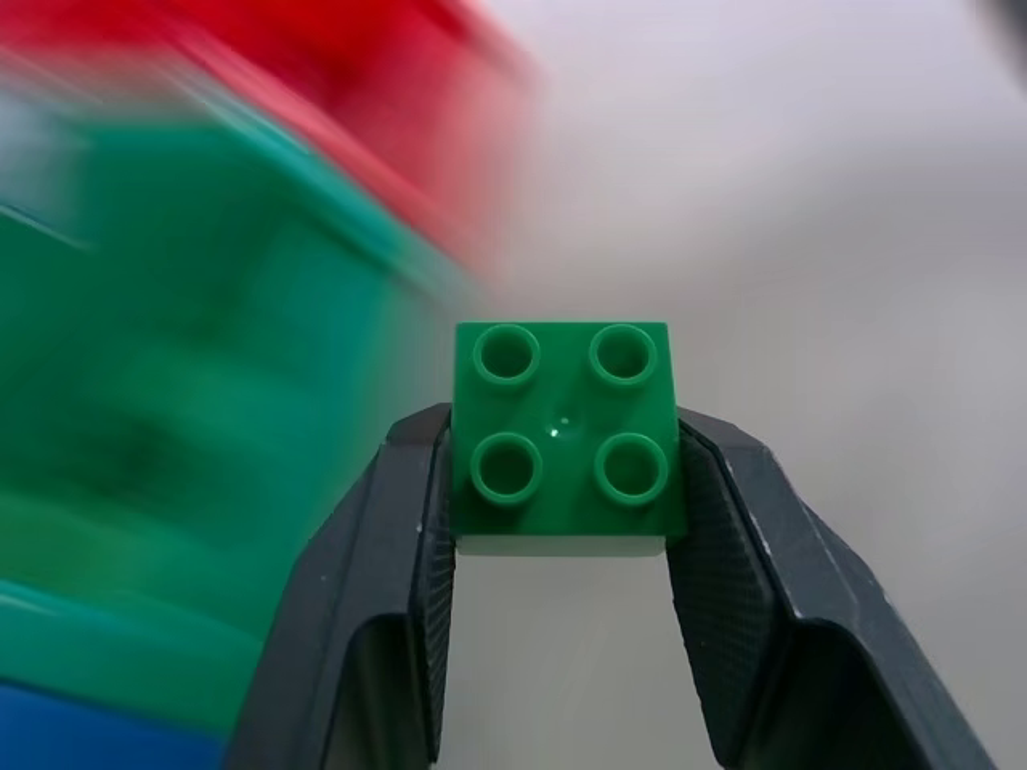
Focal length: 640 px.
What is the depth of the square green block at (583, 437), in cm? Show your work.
Actual size ≈ 3.0 cm
Edge pixels: (451, 437), (679, 437)
Apparent size = 679 − 451 = 228 px
Distance = focal length × actual size ÷ apparent size = 640 × 3.0 ÷ 228 = 8.4 cm
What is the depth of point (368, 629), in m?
0.06
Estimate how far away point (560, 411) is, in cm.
8.6
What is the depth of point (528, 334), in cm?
8.8
